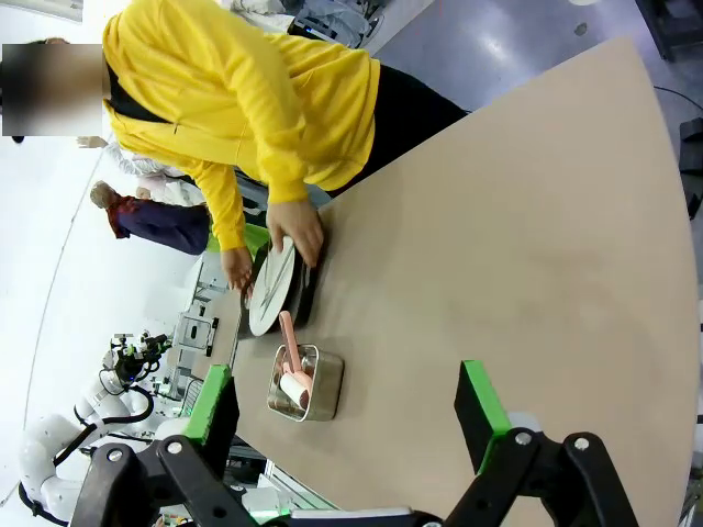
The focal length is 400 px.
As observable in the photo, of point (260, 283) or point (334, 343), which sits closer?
point (334, 343)

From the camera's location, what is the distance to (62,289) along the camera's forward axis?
291.3 centimetres

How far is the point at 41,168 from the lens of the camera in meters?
2.840

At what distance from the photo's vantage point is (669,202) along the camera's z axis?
267mm

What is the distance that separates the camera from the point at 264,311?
1.020 metres

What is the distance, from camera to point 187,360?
9.364 feet

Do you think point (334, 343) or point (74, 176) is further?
point (74, 176)

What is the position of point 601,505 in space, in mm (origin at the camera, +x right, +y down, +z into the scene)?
(56, 53, 65)

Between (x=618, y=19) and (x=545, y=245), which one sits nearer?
(x=545, y=245)

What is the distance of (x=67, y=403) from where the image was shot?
2819mm

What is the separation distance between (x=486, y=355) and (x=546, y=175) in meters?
0.213

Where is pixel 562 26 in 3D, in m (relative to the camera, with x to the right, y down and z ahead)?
(1.003, -1.165, 1.462)

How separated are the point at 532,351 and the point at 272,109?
579 millimetres

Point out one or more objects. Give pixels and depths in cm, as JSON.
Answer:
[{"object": "plate", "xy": [271, 288], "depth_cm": 101.5}, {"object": "bare table", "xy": [494, 253], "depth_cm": 44.2}]

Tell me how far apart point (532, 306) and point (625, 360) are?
0.393 ft

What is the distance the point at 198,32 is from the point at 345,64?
311mm

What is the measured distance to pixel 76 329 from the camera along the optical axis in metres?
2.960

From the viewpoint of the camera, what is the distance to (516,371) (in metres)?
0.365
